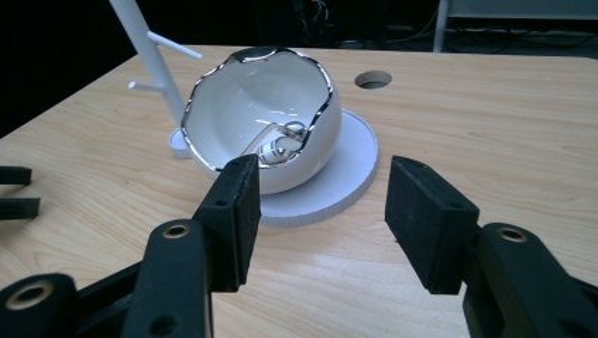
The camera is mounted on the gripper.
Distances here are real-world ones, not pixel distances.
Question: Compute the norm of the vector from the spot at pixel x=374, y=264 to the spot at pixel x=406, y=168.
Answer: 158 mm.

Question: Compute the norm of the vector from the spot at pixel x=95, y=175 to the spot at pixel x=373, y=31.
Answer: 1566 mm.

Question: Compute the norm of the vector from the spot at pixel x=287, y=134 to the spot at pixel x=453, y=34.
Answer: 1900 mm.

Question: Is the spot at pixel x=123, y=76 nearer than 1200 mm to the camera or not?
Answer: Yes.

